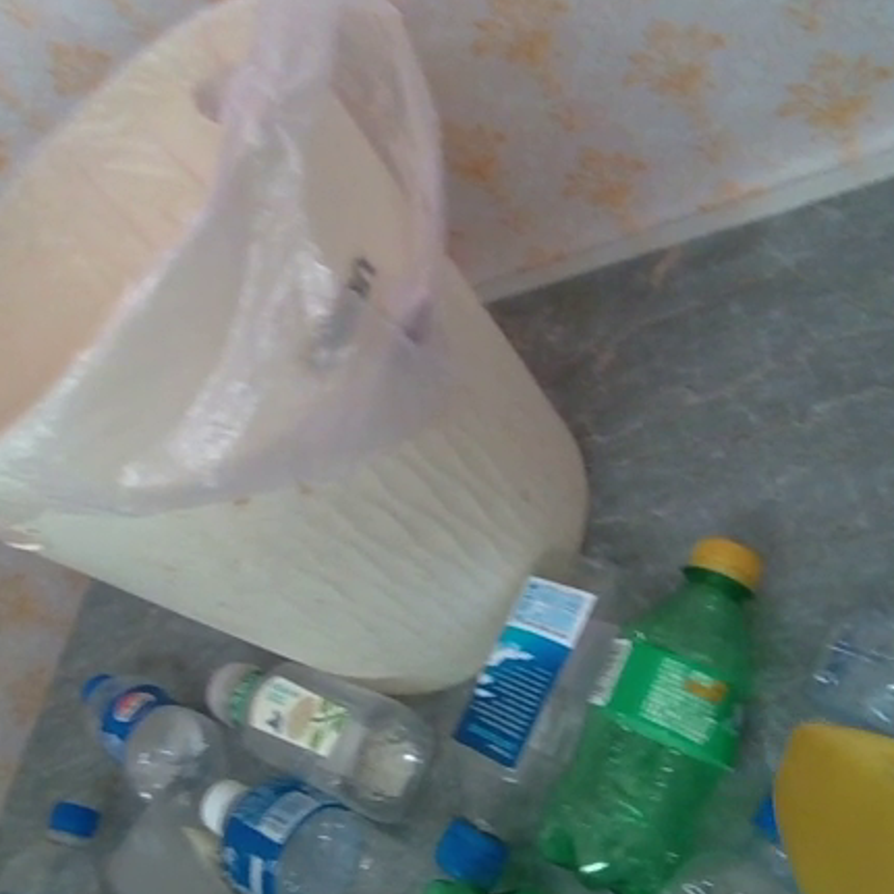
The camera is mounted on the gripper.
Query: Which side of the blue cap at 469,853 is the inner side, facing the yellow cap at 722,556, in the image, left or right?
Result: right
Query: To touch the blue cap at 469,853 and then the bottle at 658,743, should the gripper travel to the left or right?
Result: right
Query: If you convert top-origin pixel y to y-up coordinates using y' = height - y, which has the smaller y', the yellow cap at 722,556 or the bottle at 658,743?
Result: the bottle
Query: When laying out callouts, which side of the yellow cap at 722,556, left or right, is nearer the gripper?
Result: left
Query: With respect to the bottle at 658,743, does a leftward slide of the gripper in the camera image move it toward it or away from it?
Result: away from it
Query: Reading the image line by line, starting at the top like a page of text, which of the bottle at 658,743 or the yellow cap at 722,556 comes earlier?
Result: the yellow cap
